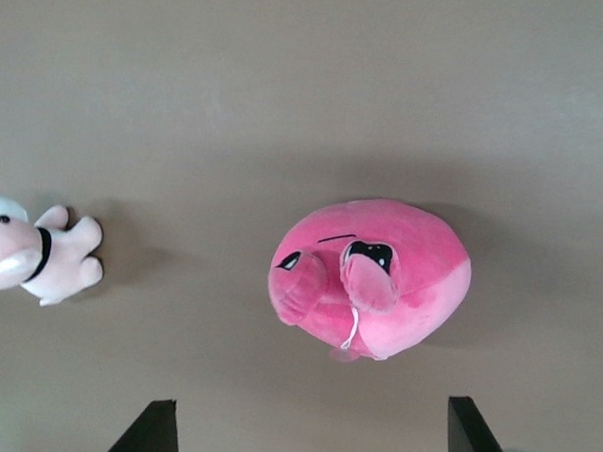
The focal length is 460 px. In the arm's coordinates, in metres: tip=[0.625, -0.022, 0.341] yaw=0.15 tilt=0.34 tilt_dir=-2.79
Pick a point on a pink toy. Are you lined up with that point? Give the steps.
Pink toy: at (370, 272)
Going straight down, the gripper lands at: (415, 268)
Error right in the picture ≈ -0.022 m
Error up in the picture ≈ 0.007 m
Picture right, in the arm's axes = (cos(yaw), sin(yaw)) = (cos(0.15), sin(0.15)) = (0.989, 0.149)
Picture up, in the arm's axes = (-sin(yaw), cos(yaw)) = (-0.149, 0.989)
Move = error right × picture right + error up × picture up = -0.022 × (0.989, 0.149) + 0.007 × (-0.149, 0.989) = (-0.023, 0.004) m
Target = tip + move = (0.625, -0.022) + (-0.023, 0.004) = (0.602, -0.018) m
Distance to move = √((-0.023)² + 0.004²) = 0.023 m
Lined up (within 0.02 m)? 0.023 ≥ 0.02, so no
